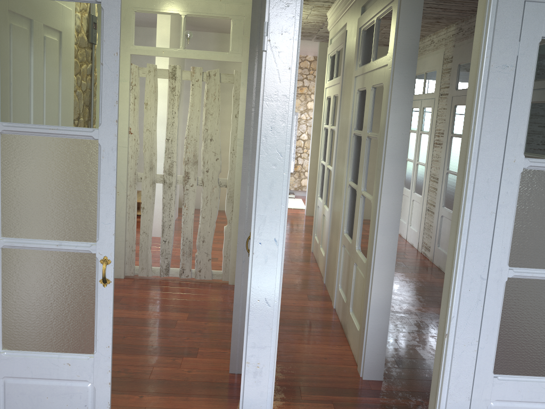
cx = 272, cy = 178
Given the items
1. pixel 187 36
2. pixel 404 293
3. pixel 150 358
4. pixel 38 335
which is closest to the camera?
pixel 38 335

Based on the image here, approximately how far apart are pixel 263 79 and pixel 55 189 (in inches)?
34.5

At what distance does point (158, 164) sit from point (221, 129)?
6.97 feet

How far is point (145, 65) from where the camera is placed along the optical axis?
7.88 m

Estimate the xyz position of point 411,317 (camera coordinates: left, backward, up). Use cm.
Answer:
(-125, -423, -125)

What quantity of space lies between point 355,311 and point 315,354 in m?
0.44

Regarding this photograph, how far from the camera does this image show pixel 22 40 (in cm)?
168

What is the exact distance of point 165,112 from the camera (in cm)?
606

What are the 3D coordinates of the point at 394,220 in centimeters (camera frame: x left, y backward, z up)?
(-78, -302, -27)

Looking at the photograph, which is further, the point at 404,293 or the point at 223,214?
the point at 223,214

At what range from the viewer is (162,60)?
5.97 metres

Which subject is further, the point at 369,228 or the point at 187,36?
the point at 369,228

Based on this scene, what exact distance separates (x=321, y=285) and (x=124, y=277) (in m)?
2.00

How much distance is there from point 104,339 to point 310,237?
512cm

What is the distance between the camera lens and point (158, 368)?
312 centimetres

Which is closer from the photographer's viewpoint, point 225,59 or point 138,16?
point 225,59

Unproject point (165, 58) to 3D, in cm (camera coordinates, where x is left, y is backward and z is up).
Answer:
(136, -596, 152)

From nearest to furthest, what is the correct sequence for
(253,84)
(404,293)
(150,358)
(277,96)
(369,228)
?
(277,96) → (253,84) → (150,358) → (404,293) → (369,228)

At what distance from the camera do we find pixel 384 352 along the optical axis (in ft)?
10.3

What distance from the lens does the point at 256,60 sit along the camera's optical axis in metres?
2.86

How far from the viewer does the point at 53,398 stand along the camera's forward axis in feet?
6.11

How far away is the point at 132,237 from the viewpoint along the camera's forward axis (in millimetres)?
4680

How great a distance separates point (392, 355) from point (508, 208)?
2.10 meters
